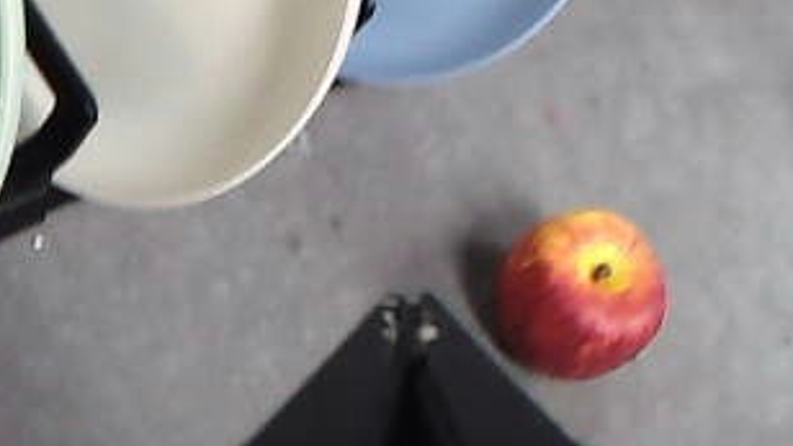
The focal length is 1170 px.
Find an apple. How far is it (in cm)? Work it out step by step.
Position in the image: (580, 279)
Endpoints: (498, 293), (665, 293)
Size in the image = 665 - 498 = 167 px
Actual size ≈ 7.2 cm
Distance = focal length * actual size / size in the image = 1170 * 7.2 / 167 = 50.4 cm
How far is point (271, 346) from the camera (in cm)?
47.2
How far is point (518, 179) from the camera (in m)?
0.590
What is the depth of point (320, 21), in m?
0.383
